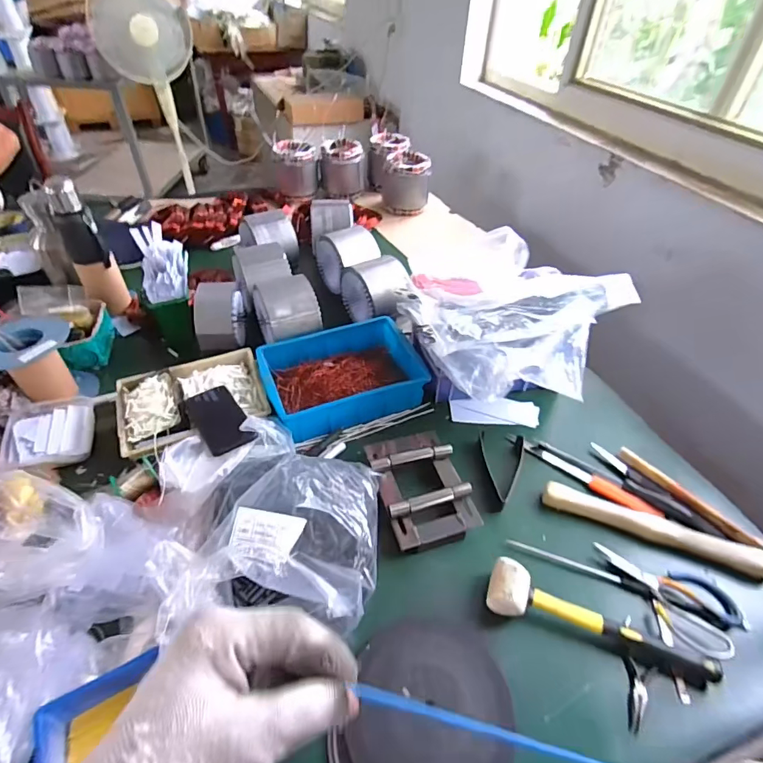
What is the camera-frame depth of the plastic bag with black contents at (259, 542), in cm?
61.9
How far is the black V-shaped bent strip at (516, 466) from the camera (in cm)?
76.8
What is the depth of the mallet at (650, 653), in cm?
59.2
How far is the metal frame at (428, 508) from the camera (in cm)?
73.7
